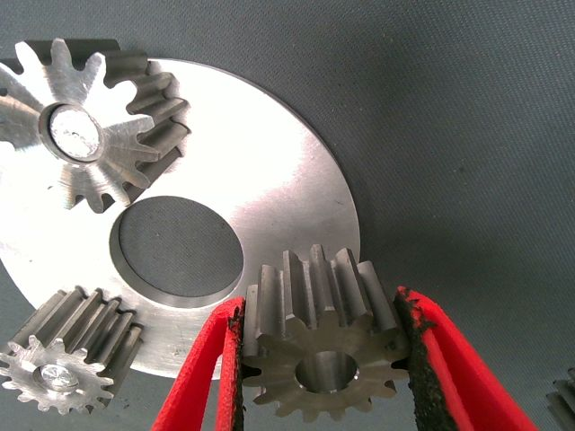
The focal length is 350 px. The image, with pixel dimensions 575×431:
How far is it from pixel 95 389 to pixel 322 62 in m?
0.138

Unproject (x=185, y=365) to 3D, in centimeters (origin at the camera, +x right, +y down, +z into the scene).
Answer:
(-2.2, 3.2, 7.1)

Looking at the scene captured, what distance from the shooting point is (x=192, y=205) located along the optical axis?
0.126 metres

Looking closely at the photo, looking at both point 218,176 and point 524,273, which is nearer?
point 218,176

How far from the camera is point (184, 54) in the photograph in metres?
0.106

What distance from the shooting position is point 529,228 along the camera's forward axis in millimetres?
134

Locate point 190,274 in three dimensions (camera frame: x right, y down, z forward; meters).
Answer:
(-0.042, 0.026, 0.141)

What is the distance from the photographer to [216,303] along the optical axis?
14.0cm

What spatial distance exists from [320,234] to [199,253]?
0.049 meters

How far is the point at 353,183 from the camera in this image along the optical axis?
12.3cm

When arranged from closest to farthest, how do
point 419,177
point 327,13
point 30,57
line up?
point 30,57 → point 327,13 → point 419,177

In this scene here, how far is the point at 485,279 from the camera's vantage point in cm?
14.3

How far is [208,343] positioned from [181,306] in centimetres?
7.0

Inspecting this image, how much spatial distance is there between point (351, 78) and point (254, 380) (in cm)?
9.2

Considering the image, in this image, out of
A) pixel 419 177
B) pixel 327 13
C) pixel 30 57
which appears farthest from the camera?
pixel 419 177

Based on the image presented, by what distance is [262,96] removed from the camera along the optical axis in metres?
0.106

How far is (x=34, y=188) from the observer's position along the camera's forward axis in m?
0.119

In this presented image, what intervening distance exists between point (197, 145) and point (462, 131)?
3.52 inches

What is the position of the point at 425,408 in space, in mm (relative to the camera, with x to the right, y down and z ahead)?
(28, 41, 72)

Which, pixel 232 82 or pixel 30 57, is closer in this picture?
pixel 30 57

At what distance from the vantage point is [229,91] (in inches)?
4.13

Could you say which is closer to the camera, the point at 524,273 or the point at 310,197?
the point at 310,197

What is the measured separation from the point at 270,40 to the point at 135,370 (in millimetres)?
159
